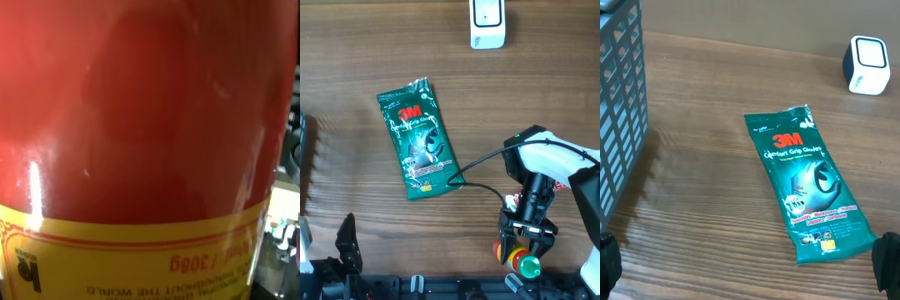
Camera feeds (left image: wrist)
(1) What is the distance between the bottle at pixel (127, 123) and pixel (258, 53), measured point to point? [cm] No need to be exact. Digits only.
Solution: 3
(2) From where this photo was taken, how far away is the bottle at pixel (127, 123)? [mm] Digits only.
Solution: 58
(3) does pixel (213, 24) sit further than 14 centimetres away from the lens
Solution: No.
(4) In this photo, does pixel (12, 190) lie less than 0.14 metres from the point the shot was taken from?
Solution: Yes.
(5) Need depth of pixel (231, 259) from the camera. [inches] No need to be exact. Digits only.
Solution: 3
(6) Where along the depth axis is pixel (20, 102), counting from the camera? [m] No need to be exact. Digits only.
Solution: 0.06
